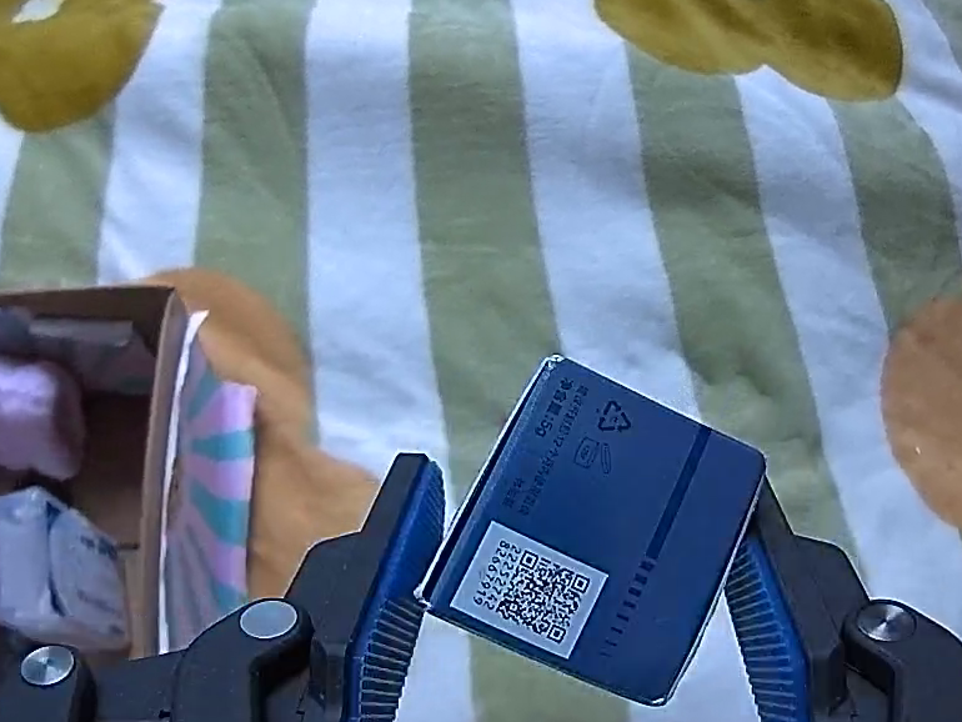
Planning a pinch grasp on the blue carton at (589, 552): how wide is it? 3.5 cm.
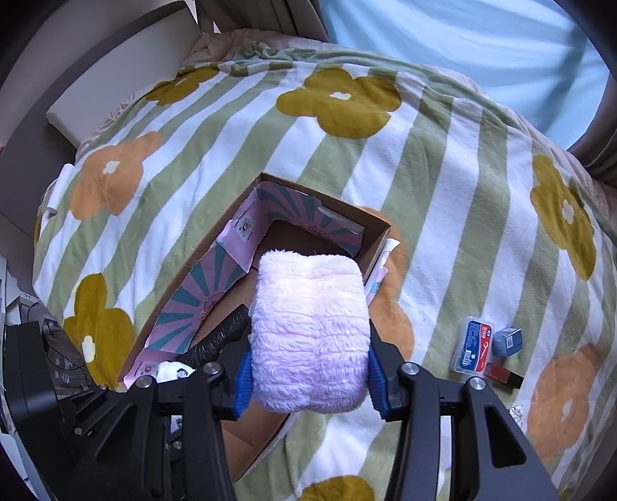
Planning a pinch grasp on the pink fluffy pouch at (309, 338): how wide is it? 4.9 cm.
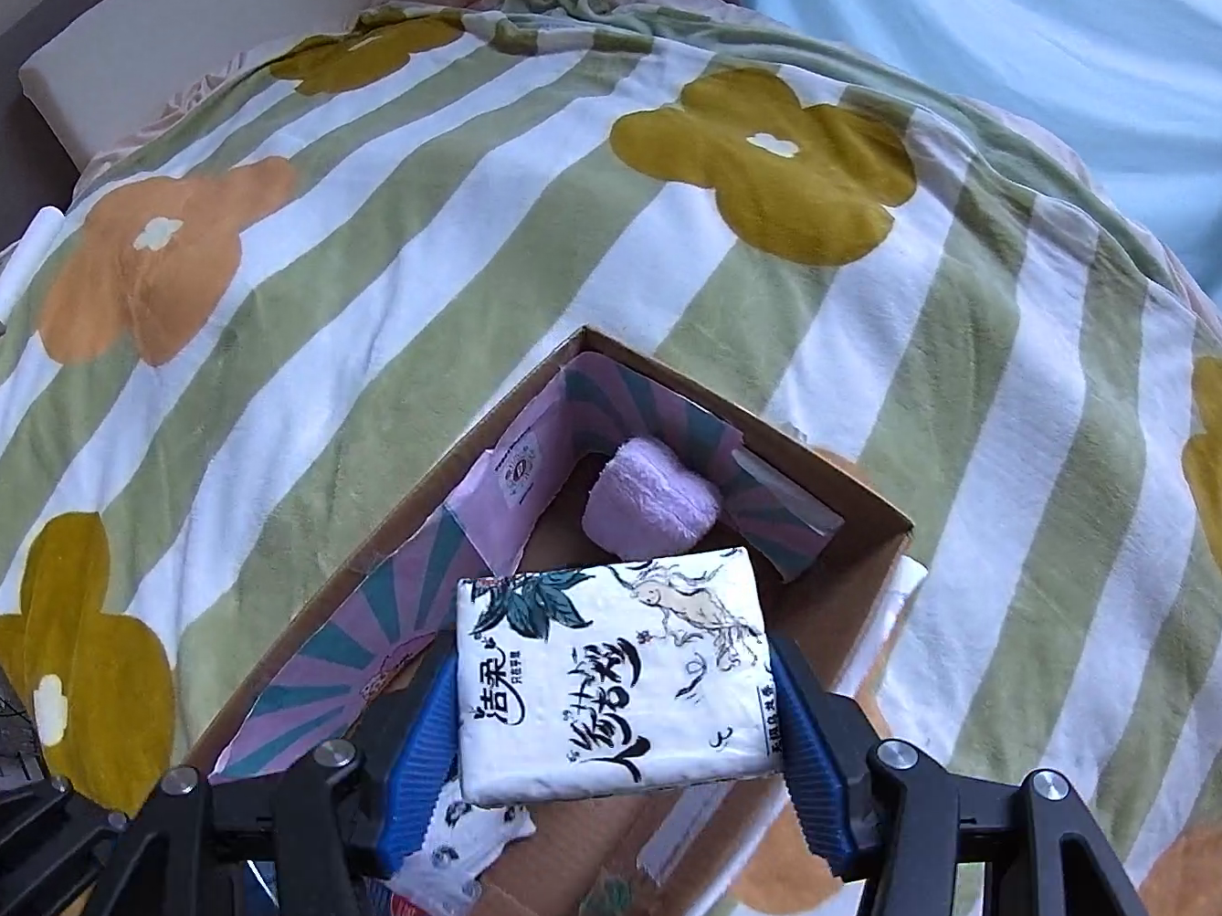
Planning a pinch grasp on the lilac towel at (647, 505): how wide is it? 4.9 cm.
